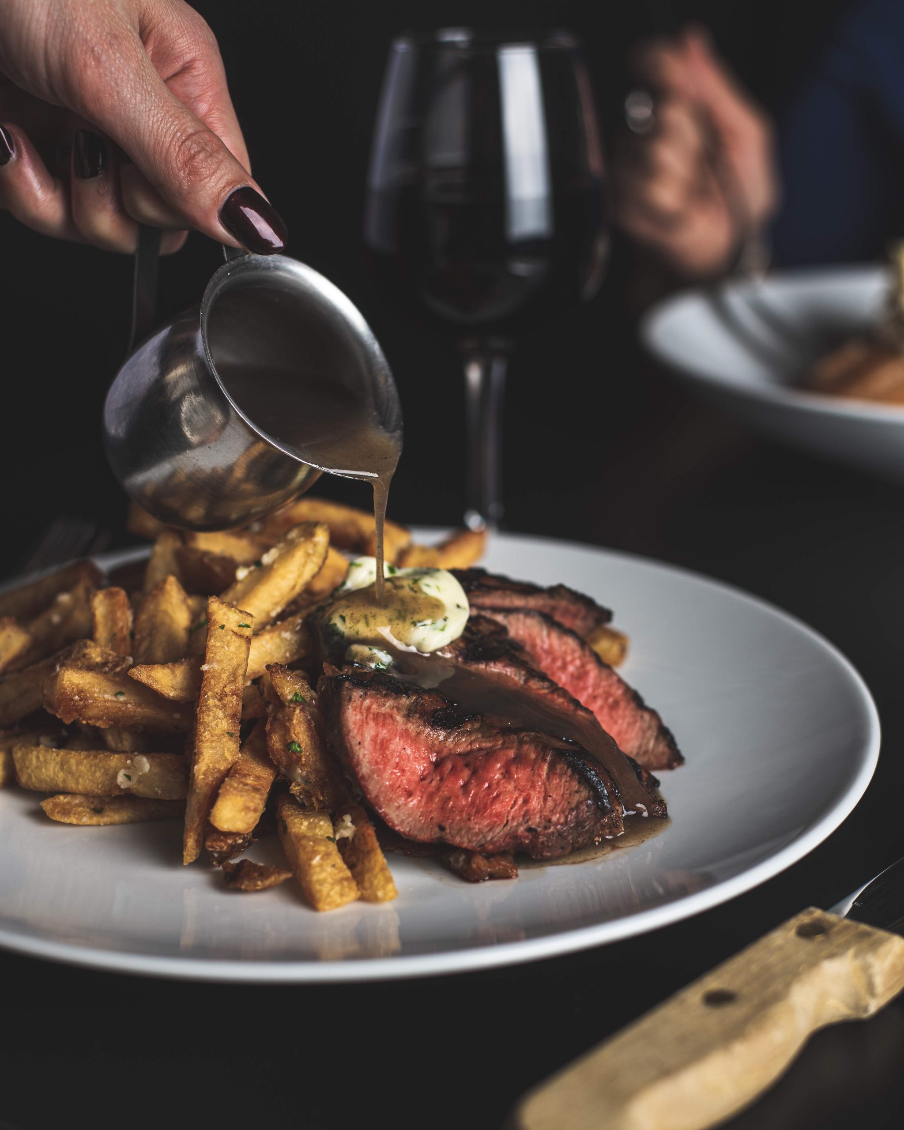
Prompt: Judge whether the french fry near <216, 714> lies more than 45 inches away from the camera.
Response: No

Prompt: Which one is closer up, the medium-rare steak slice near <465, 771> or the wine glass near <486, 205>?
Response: The medium-rare steak slice

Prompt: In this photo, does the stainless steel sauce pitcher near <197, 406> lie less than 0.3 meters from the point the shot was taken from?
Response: No

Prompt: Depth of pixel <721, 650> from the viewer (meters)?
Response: 0.568 meters

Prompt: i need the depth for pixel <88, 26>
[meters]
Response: 0.485 meters

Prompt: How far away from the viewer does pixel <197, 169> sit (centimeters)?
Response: 49.0 centimeters

